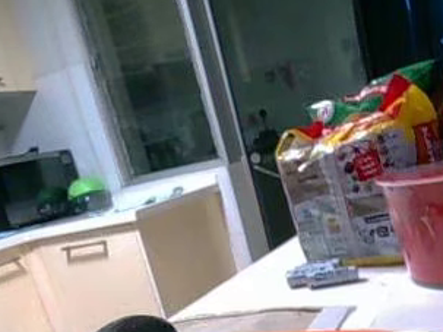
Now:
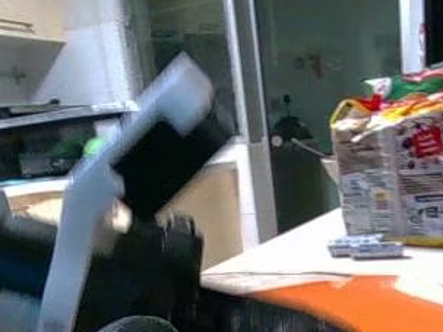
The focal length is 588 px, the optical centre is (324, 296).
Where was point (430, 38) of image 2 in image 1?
[366, 56]
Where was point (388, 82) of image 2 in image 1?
[330, 105]
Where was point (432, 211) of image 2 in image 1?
[382, 230]
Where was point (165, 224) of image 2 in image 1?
moved
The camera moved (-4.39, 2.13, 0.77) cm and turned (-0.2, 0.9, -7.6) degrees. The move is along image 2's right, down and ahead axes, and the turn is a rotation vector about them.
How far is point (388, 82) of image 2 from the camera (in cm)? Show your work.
In image 1: (330, 105)
Lens distortion: small
Without the rotation = (330, 105) rotated by (0.2, -0.9, 7.6) degrees = (346, 105)
Disparity in x = 346 - 388 = -42 px
Pixels from centre = 346 - 324 = 22 px
Depth = (focal length · move right - pixels from centre · move ahead) / disparity = (588 · (-4.39) - 22 · 0.77) / (-42) = (-2581.32 - 16.94) / (-42) = -2598.26 / (-42) = 61.9 cm
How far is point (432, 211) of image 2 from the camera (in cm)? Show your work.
In image 1: (382, 230)
Lens distortion: small
Without the rotation = (382, 230) rotated by (0.2, -0.9, 7.6) degrees = (381, 236)
Disparity in x = 381 - 432 = -51 px
Pixels from centre = 381 - 324 = 57 px
Depth = (focal length · move right - pixels from centre · move ahead) / disparity = (588 · (-4.39) - 57 · 0.77) / (-51) = (-2581.32 - 43.89) / (-51) = -2625.21 / (-51) = 51.5 cm
